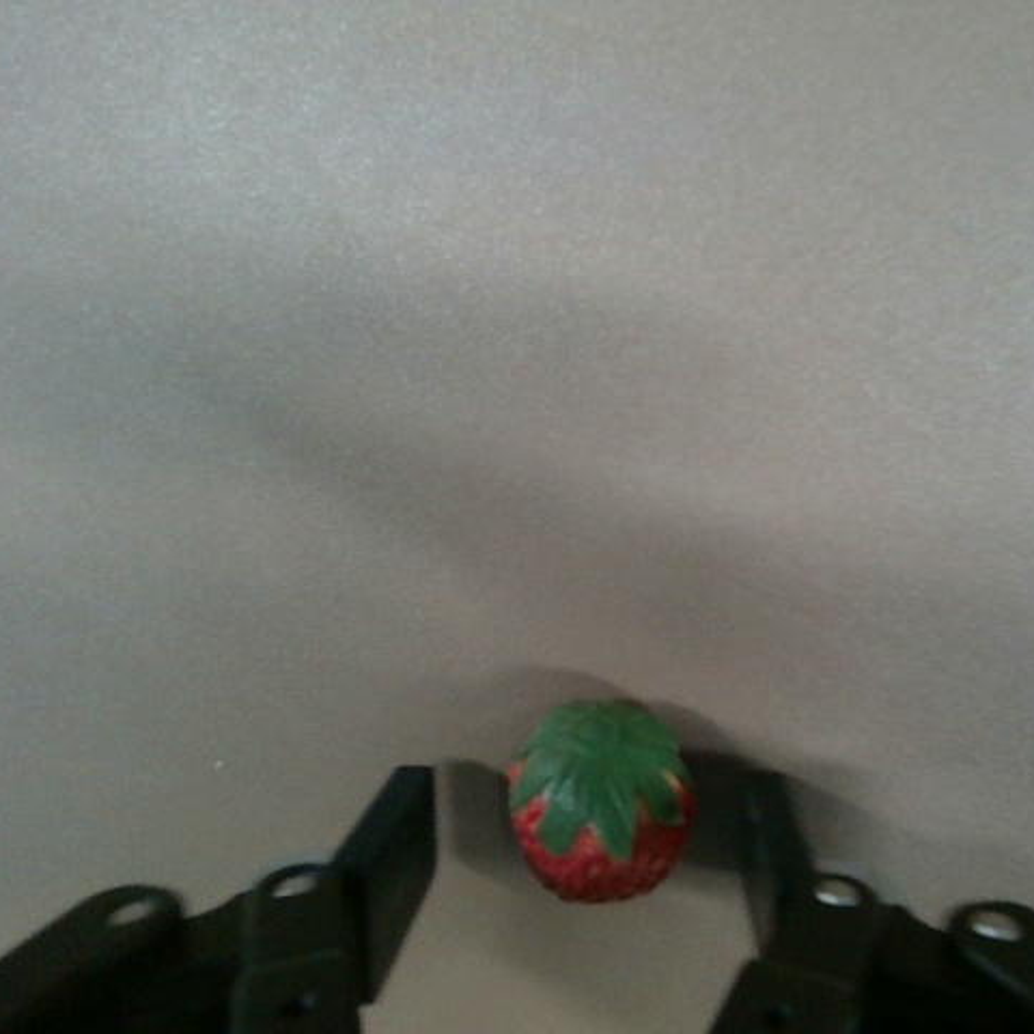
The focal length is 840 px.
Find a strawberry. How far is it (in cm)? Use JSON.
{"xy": [604, 806], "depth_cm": 12.8}
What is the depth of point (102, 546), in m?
0.161
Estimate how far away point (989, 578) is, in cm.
13.6
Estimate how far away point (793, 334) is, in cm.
13.4
